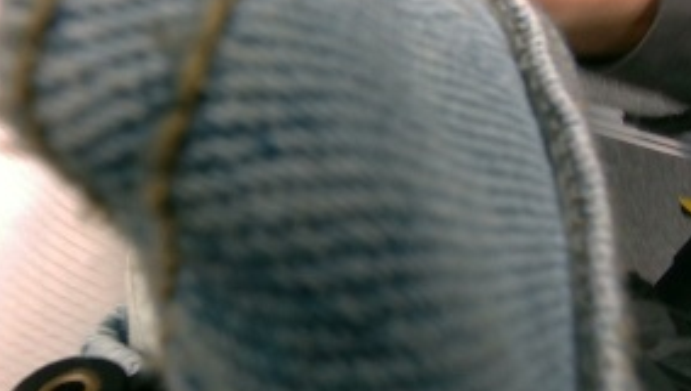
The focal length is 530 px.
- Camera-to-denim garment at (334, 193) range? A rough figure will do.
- 53 millimeters
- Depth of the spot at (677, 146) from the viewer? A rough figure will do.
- 1347 millimeters
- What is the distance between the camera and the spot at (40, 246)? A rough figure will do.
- 308 millimeters
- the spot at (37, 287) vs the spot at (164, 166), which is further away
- the spot at (37, 287)
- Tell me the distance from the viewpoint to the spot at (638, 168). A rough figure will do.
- 1318 millimeters
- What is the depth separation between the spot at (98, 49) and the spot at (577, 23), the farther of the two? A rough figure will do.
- 227 millimeters
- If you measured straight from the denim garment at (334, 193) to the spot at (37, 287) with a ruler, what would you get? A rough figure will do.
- 304 millimeters
